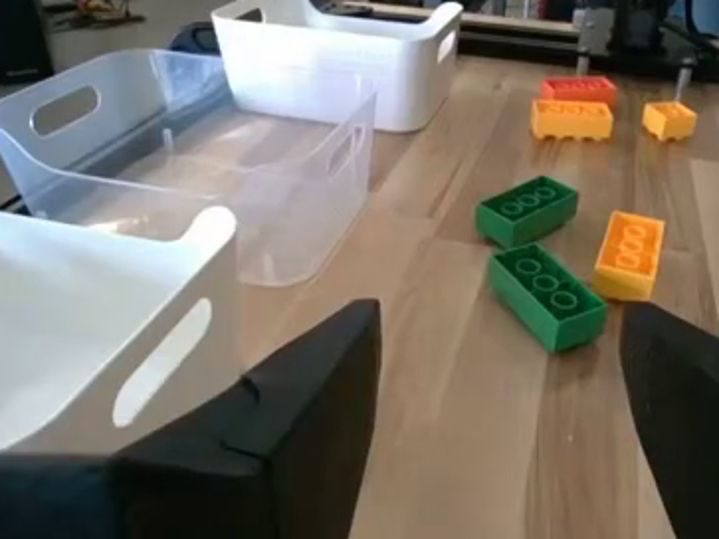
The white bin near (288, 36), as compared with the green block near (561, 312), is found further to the left in the image.
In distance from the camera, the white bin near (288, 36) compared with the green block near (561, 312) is farther.
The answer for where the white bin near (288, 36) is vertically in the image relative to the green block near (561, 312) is up.
